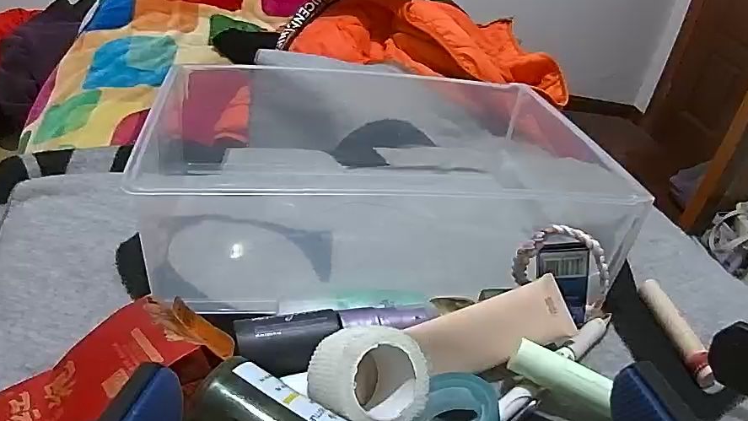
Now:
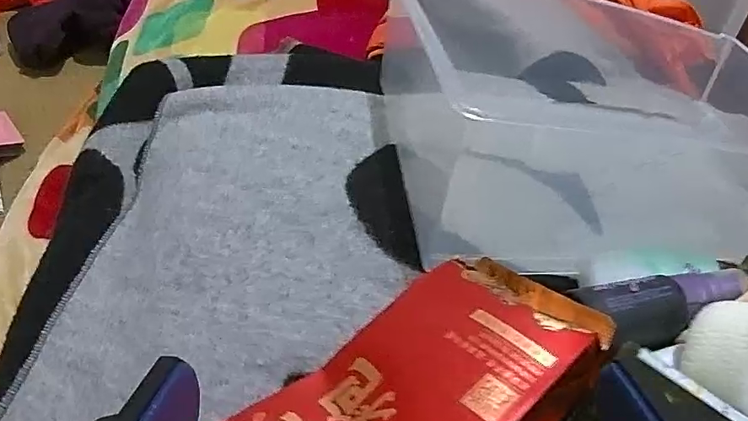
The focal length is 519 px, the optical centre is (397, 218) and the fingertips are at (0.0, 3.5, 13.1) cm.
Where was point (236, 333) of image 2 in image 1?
[19, 348]
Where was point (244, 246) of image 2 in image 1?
[38, 292]
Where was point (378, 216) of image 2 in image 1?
[132, 271]
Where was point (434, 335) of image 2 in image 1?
[107, 344]
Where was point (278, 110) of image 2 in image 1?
[92, 193]
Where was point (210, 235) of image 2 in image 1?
[19, 285]
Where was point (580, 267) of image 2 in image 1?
[277, 306]
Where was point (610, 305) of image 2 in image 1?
[257, 332]
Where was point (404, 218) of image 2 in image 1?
[143, 273]
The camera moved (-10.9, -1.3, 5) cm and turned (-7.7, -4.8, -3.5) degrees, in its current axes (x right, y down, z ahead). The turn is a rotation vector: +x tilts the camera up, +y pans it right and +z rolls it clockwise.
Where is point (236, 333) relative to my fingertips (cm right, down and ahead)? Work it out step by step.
Same point in image 1: (19, 348)
Lens distortion: too large to triangulate
Depth by eye ≈ 15.6 cm
Right of the camera ≈ -5.1 cm
Down from the camera ≈ 3.6 cm
From the fingertips = (right, down, depth) − fingertips = (-5.1, 3.6, 15.6) − (0.0, 3.5, 13.1) = (-5.1, 0.1, 2.5) cm
Between the fingers? no
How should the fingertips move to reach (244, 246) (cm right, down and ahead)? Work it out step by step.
Same point in image 1: (38, 292)
Lens distortion: too large to triangulate
Depth by eye ≈ 18.2 cm
Right of the camera = (x − centre x) × depth / focal length = (244 − 397) × 18.2 / 519 = -5.4 cm
Down from the camera = (y − centre y) × depth / focal length = (246 − 218) × 18.2 / 519 = 1.0 cm
From the fingertips = (right, down, depth) − fingertips = (-5.4, 1.0, 18.2) − (0.0, 3.5, 13.1) = (-5.4, -2.5, 5.1) cm
Between the fingers? no
